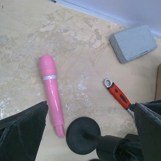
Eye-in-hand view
[request] What's the depth of the grey case located at x=133, y=44 in this frame? No need to be exact.
[reply] 0.55m
[request] Would the grey case located at x=133, y=44 make it through a 0.22m-wide passage? (yes/no)
[reply] yes
[request] How much distance separates the camera from the red wrench located at x=118, y=93? No need to be exact.
[reply] 0.51m
